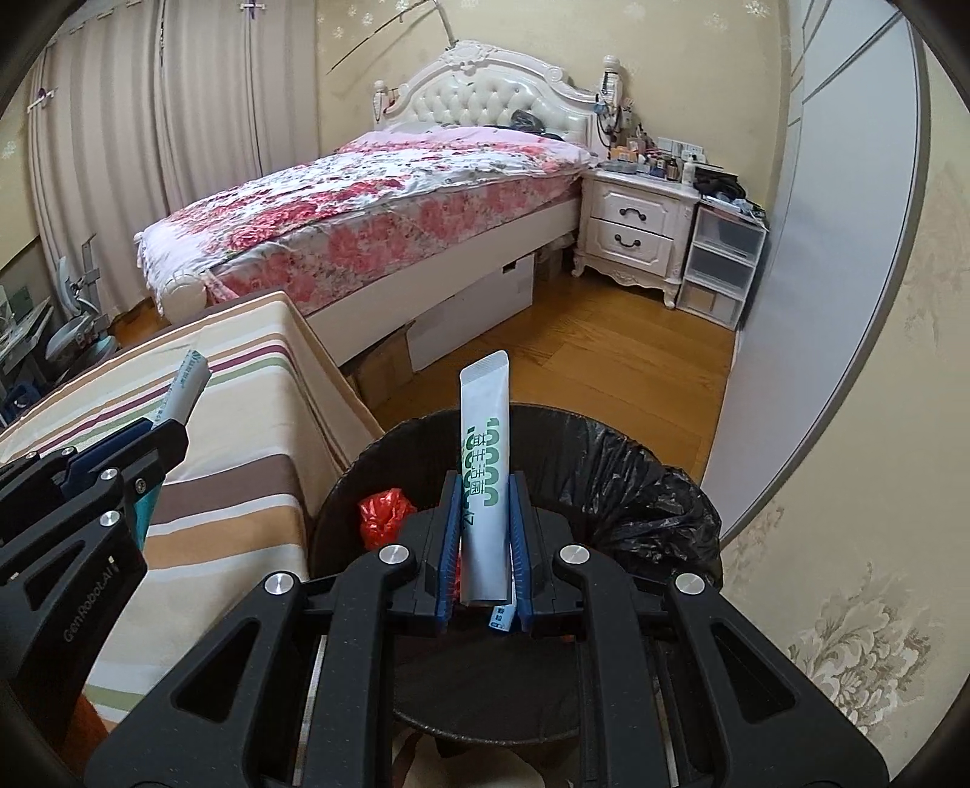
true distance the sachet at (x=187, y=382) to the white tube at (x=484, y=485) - 13.1 cm
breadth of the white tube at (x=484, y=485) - 1.5 cm
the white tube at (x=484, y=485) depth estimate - 11.4 cm
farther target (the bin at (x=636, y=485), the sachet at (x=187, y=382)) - the bin
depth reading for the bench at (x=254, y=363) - 26.0 cm
